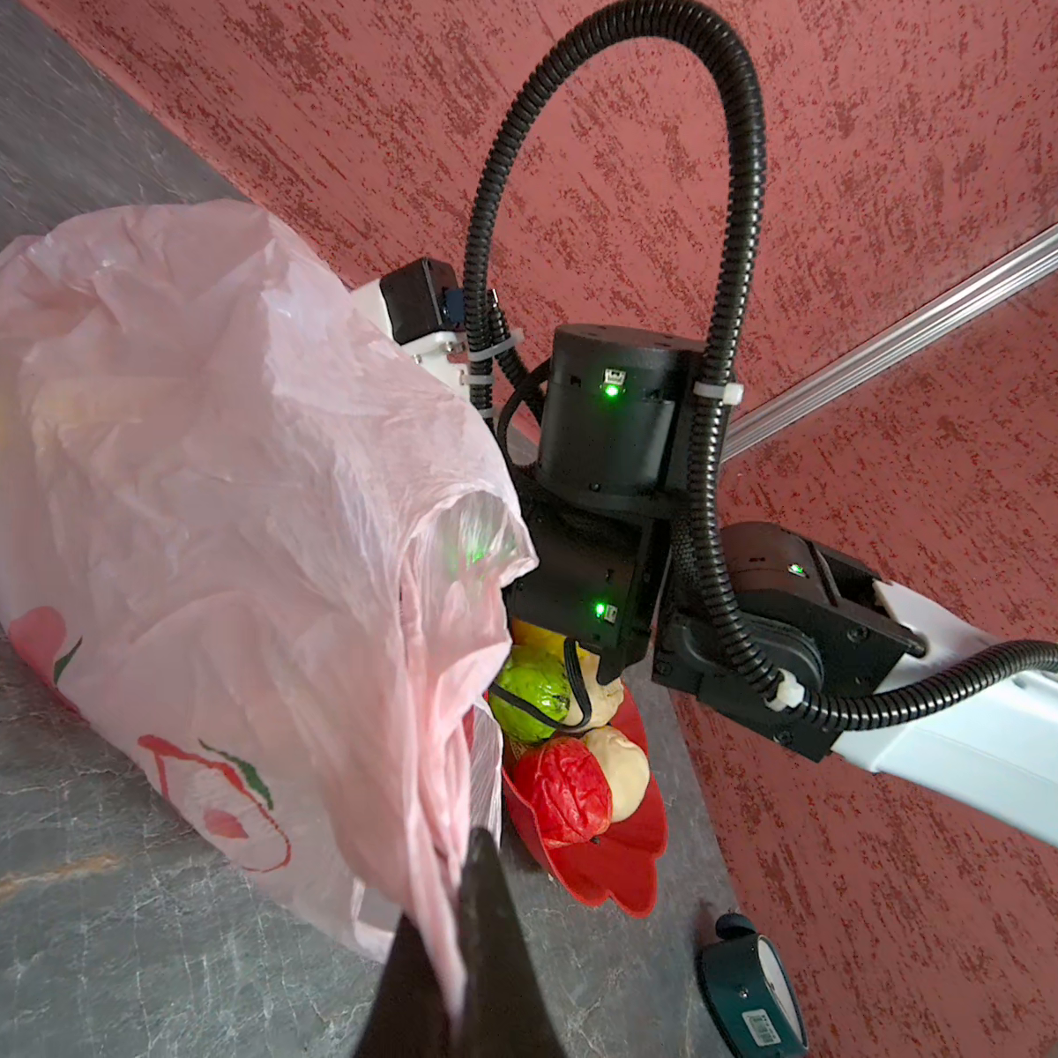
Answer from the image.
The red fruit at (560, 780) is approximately 2.3 in in width.
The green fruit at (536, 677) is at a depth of 17.6 in.
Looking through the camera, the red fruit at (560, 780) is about 16.4 in away.
